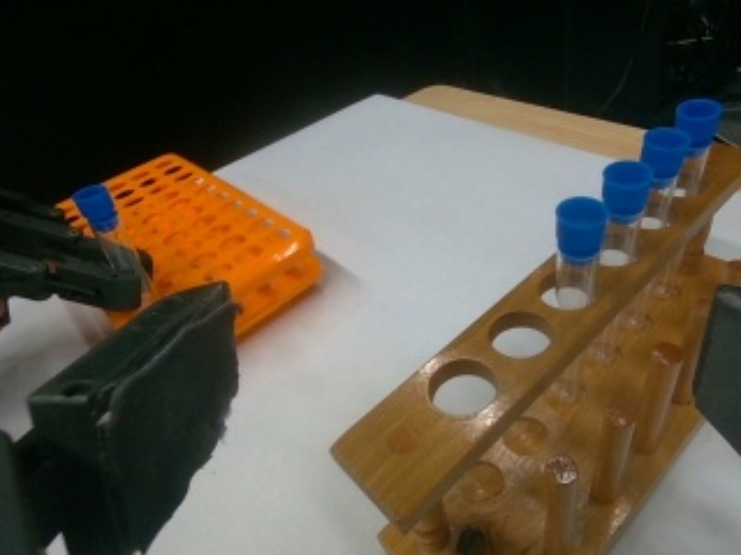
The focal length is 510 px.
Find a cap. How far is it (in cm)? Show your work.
Location: (580, 213)
Opposite edges: (581, 197), (581, 260)
Apparent span = 260 - 197 = 63 px
Actual span: about 2.1 cm
Depth = focal length * actual span / apparent span = 510 * 2.1 / 63 = 17.0 cm
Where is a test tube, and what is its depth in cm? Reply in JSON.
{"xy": [91, 200], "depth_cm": 24.0}
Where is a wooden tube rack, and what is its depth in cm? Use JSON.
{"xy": [445, 468], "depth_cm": 14.5}
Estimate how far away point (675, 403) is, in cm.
22.5
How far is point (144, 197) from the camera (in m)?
0.409
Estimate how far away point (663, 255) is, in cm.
20.1
